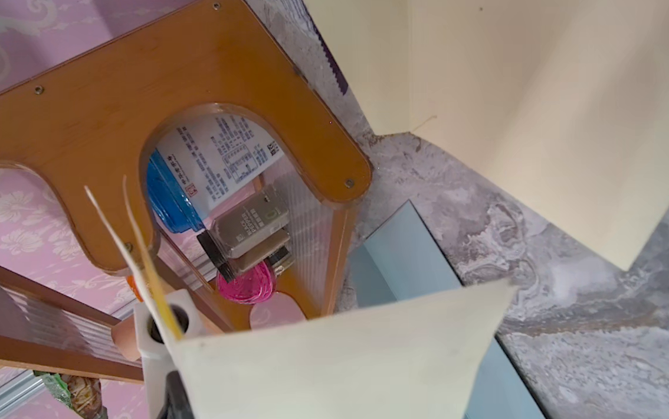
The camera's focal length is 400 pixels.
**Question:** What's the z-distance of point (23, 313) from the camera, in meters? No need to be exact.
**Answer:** 0.36 meters

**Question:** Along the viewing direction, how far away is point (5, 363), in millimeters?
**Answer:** 296 millimeters

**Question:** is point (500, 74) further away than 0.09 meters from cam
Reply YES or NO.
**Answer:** YES

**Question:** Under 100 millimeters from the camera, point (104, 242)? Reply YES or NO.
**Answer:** NO

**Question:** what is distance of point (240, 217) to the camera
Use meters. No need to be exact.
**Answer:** 0.46 meters

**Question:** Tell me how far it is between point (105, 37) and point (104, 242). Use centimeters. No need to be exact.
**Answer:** 23 centimeters

